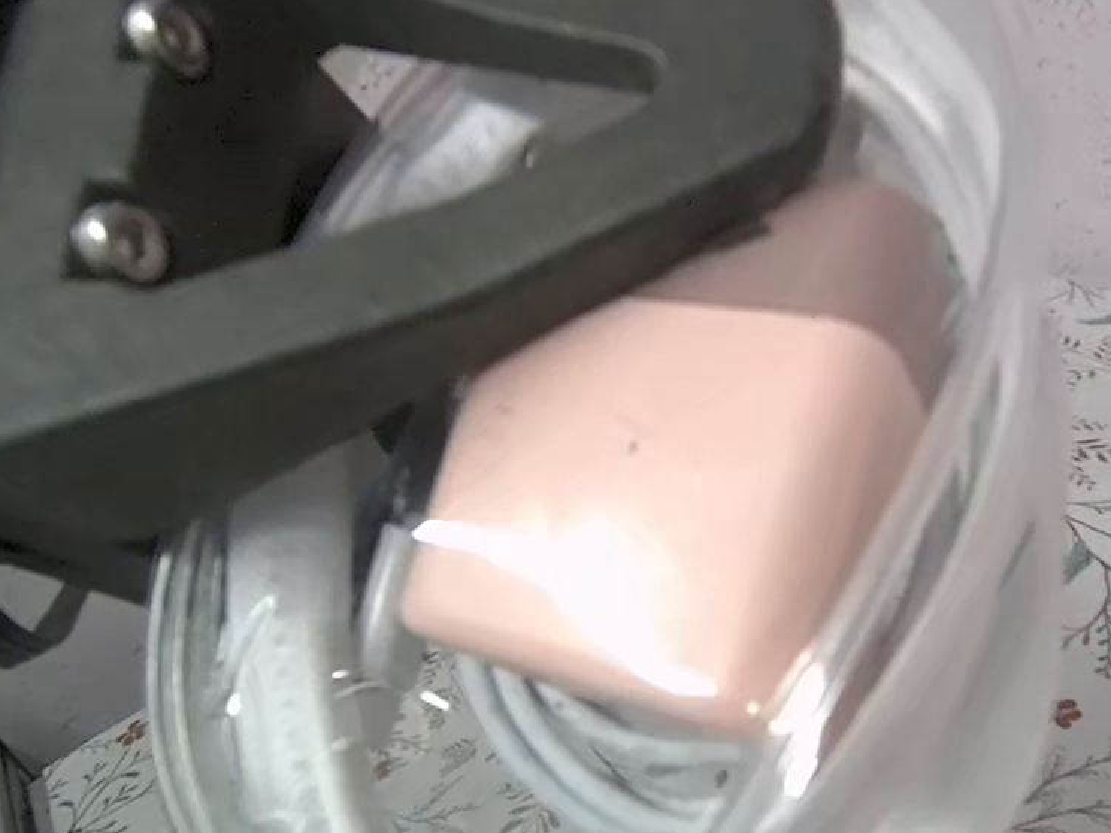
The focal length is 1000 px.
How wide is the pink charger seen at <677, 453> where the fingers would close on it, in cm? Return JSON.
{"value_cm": 3.7}
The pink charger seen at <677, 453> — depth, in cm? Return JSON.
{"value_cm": 8.7}
